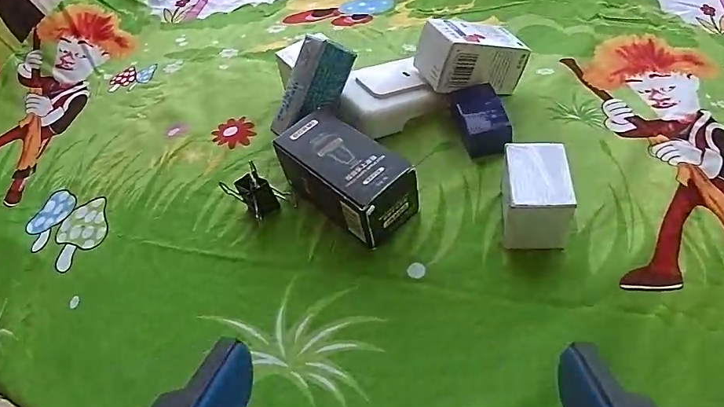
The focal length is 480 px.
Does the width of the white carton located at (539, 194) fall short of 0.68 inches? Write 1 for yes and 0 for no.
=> 0
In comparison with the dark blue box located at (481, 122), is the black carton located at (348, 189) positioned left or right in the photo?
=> left
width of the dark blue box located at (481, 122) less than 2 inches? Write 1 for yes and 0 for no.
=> 1
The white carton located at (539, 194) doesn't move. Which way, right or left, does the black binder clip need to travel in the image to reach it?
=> right
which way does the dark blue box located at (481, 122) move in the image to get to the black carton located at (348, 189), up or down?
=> down
